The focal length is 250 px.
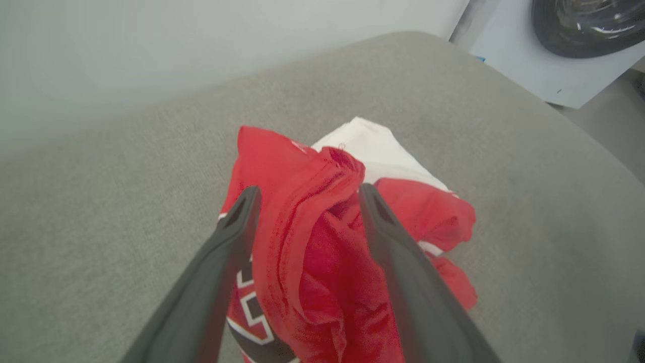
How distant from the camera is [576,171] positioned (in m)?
0.304

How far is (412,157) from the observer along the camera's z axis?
0.874 ft

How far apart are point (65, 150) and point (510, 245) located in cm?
44.8

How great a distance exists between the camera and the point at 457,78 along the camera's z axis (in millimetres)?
396

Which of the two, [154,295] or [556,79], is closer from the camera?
[154,295]

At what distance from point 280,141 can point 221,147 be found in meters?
0.068

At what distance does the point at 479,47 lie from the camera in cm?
97.4

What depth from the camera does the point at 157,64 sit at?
40.7 centimetres

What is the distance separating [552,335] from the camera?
0.193 meters

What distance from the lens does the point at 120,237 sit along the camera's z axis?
18.7cm

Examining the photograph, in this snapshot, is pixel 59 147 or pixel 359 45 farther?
pixel 359 45

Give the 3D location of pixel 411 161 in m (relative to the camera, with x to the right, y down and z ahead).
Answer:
(0.096, -0.013, 0.262)

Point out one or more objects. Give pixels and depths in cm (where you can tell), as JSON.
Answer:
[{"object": "white panel", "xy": [529, 66], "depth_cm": 101.7}, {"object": "garment", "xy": [312, 242]}]

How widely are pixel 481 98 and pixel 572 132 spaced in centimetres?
14.7

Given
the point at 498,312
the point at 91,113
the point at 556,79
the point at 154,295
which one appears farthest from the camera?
the point at 556,79

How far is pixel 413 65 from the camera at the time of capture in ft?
1.329

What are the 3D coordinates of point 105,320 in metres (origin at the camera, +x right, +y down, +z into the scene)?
(-0.143, 0.097, 0.154)

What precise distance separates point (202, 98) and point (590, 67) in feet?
5.004
